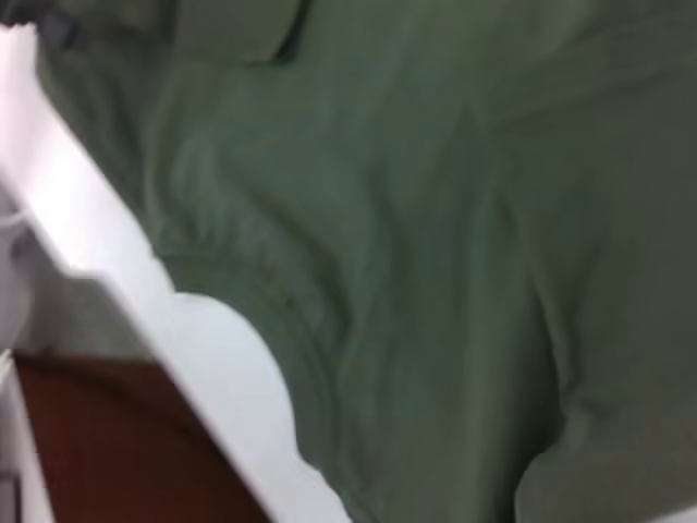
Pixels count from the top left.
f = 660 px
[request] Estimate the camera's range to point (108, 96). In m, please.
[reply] 0.470
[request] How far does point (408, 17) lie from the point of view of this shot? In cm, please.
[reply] 30.5
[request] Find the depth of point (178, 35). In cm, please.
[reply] 42.0
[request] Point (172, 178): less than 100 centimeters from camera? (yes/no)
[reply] yes
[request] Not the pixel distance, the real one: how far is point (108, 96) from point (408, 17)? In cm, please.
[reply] 25.8
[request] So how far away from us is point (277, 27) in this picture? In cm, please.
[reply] 36.0
